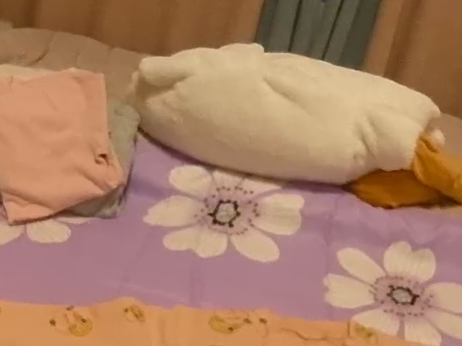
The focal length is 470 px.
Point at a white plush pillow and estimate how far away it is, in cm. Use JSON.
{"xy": [246, 108], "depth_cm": 69.6}
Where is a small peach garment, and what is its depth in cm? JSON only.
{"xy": [48, 126], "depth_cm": 62.6}
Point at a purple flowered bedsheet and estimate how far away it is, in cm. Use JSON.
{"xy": [342, 249], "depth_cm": 73.0}
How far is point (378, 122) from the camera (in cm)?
71.3
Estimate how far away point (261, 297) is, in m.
0.58
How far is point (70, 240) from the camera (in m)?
0.59
